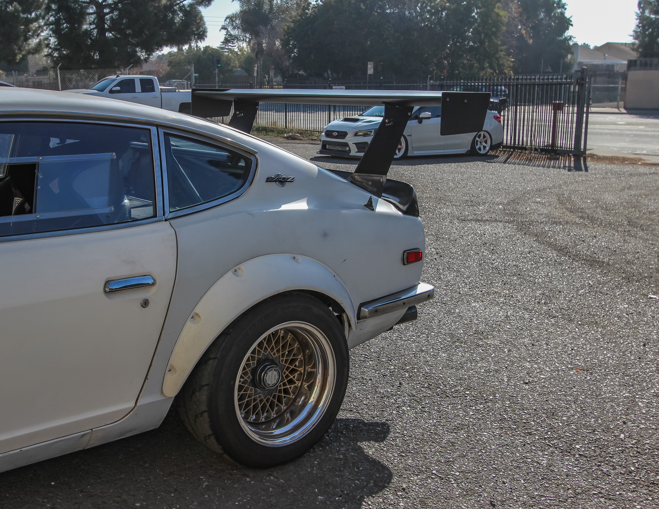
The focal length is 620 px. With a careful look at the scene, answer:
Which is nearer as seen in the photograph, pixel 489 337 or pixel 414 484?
pixel 414 484

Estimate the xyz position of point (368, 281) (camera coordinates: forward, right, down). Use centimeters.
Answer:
(326, 20, 14)

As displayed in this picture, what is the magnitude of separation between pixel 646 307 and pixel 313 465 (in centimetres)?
359

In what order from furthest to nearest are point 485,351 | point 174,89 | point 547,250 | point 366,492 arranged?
point 174,89
point 547,250
point 485,351
point 366,492

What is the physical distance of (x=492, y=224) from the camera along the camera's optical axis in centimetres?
825

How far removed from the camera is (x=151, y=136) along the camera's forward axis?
2.62 meters

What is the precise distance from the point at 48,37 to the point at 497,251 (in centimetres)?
5163

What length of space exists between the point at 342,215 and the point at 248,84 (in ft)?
105

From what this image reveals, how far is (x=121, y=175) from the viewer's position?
253 centimetres

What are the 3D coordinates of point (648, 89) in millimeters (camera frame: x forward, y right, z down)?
(41888, 21508, -11104)

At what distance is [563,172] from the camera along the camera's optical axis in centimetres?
1334

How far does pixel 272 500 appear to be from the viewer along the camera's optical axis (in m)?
2.62

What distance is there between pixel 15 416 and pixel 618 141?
2112cm

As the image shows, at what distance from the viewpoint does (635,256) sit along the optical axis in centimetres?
669

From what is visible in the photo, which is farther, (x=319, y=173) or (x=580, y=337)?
(x=580, y=337)

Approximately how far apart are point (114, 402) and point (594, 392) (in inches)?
109

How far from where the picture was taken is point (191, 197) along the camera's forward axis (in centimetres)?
265

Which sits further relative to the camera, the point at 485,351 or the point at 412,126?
the point at 412,126

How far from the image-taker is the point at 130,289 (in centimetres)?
235

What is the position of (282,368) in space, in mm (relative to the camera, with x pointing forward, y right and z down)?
(2909, -221, 535)

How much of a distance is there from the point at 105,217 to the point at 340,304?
1.20m

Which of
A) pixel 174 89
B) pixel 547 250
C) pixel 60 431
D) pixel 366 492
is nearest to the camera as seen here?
pixel 60 431

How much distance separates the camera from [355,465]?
2928 millimetres
